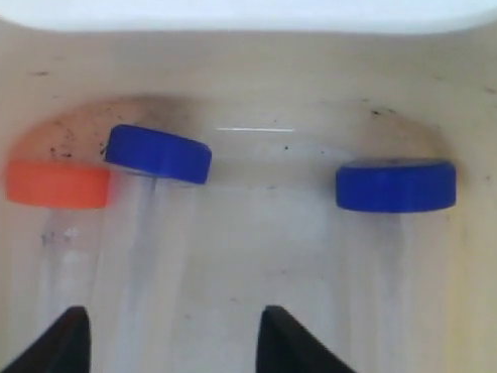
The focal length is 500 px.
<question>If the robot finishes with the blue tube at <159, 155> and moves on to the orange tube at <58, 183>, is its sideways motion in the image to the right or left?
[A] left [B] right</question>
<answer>A</answer>
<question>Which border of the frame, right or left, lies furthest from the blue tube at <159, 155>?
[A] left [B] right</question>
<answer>B</answer>
